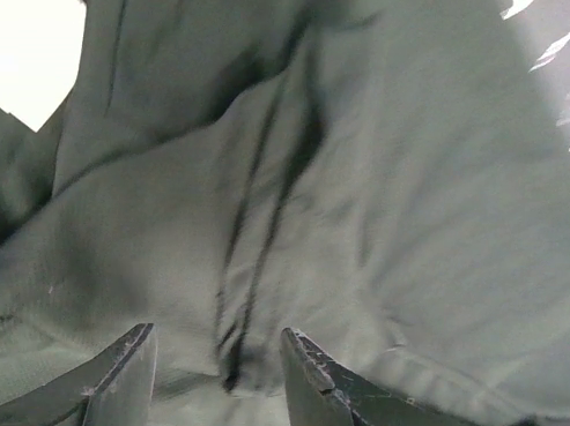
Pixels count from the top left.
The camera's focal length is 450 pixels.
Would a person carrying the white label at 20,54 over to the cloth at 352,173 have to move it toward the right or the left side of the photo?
right

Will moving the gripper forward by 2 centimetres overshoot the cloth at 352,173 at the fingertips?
no

